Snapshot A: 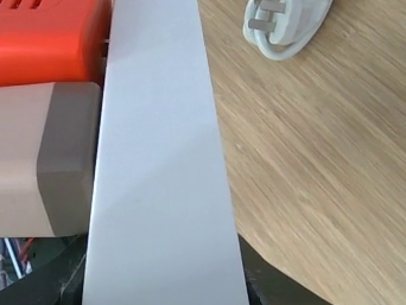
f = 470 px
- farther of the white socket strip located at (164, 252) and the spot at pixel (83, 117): spot at pixel (83, 117)
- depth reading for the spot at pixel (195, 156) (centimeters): 10.9
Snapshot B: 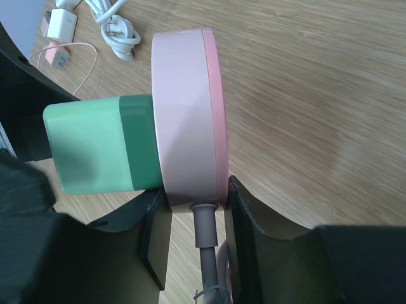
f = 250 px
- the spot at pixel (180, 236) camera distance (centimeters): 29.6
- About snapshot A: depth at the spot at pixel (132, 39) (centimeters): 14.9
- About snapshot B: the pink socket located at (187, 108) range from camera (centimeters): 9.6
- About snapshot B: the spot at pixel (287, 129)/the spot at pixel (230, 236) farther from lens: spot at pixel (287, 129)
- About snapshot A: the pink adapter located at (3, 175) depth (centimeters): 10.7
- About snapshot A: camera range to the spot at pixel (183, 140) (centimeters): 11.3
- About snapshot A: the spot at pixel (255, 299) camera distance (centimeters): 8.6
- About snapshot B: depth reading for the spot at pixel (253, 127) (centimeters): 24.9
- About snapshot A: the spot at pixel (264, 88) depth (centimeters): 35.2
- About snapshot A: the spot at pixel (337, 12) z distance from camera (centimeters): 32.1
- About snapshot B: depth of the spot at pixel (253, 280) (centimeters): 6.9
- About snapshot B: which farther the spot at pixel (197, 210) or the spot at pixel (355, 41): spot at pixel (355, 41)
